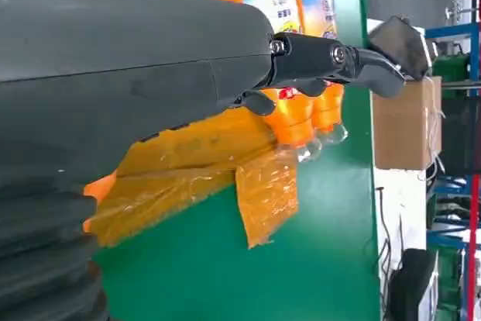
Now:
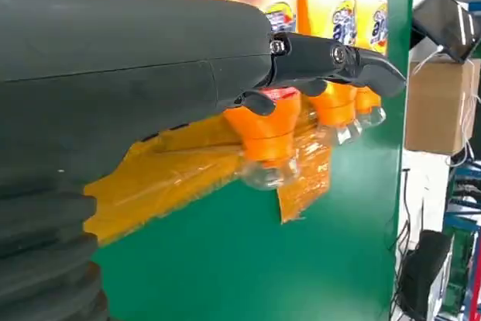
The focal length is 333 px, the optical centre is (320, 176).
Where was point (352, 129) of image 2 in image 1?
[311, 146]
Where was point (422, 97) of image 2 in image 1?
[387, 115]
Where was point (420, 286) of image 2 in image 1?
[408, 305]
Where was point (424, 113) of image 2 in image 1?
[390, 131]
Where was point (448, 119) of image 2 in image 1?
[414, 135]
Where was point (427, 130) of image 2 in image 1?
[396, 147]
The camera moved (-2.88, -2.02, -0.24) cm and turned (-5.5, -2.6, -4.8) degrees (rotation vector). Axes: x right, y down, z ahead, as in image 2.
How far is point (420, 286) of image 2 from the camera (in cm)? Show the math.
Match in image 1: (408, 305)
Lens distortion: small
Corrected for the turn = (408, 305) rotated by (5.5, 2.6, 4.8) degrees = (412, 278)
Shift in x = 412 - 420 = -8 px, too small to triangulate
Estimated depth ~ 101.7 cm
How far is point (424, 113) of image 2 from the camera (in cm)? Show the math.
Match in image 1: (390, 131)
Lens distortion: small
Corrected for the turn = (390, 131) rotated by (5.5, 2.6, 4.8) degrees = (412, 104)
Shift in x = 412 - 424 = -12 px
Pixels from centre = 412 - 320 = 92 px
Depth = (focal length * move right - pixels from centre * move ahead) / shift = (333 * (-2.88) - 92 * (-0.24)) / (-12) = (-959.04 - (-22.08)) / (-12) = -936.96 / (-12) = 78.1 cm
